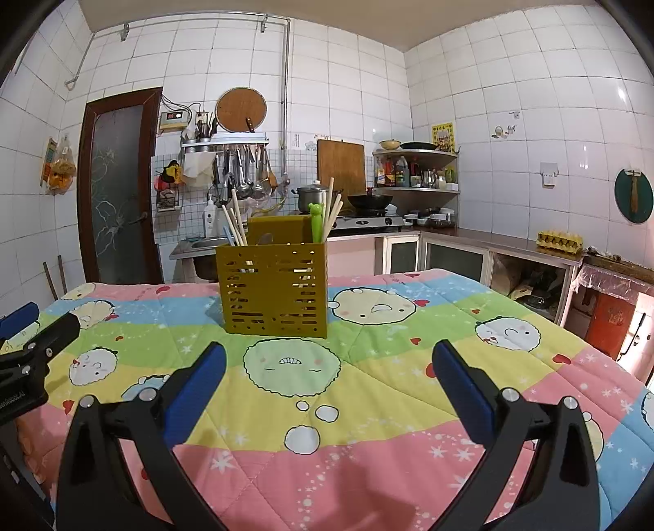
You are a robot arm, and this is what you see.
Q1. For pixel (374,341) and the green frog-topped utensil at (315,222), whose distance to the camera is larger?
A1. The farther one is the green frog-topped utensil at (315,222).

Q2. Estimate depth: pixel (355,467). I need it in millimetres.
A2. Close to 140 mm.

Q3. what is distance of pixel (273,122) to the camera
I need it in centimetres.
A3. About 158.9 cm.

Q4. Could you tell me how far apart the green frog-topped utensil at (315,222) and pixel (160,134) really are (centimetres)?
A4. Just about 163.9 cm.

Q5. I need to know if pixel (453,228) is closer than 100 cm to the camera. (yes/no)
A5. No.

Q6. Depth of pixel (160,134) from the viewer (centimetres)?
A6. About 124.1 cm.

